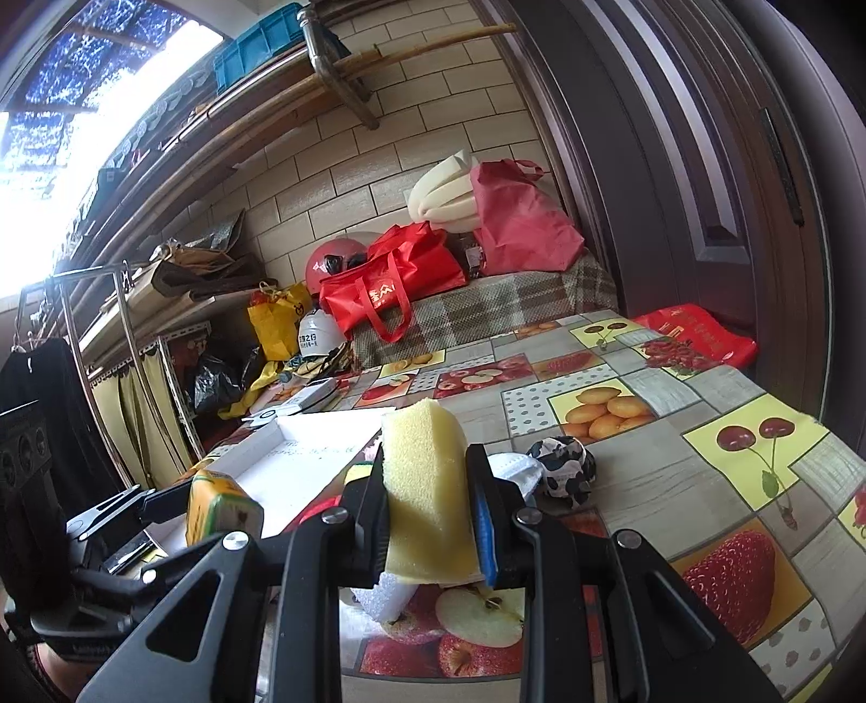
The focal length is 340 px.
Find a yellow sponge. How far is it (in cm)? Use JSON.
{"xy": [431, 548], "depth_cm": 8.4}
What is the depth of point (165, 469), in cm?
112.2
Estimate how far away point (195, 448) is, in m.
1.043
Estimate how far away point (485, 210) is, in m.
0.783
